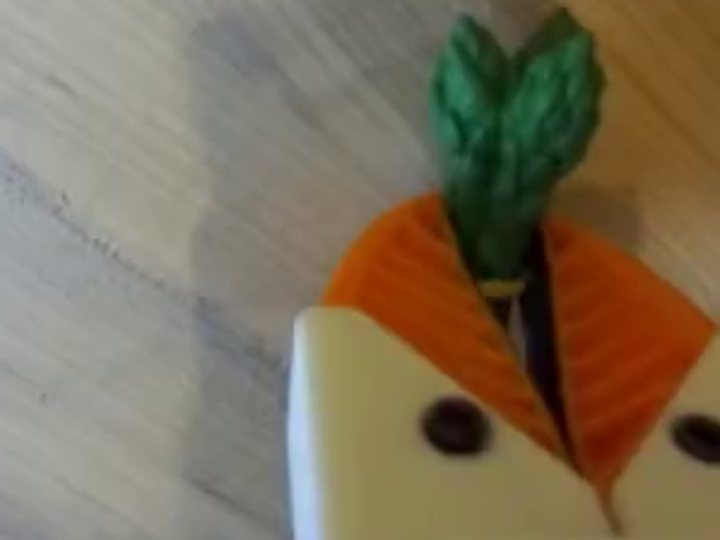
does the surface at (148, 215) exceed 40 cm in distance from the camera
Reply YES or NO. NO
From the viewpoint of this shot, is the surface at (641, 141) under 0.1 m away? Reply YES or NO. NO
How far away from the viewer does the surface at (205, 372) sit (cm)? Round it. 21 cm
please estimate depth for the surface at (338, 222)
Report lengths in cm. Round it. 20 cm
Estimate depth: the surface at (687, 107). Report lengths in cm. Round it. 20 cm
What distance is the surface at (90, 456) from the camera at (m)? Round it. 0.21 m
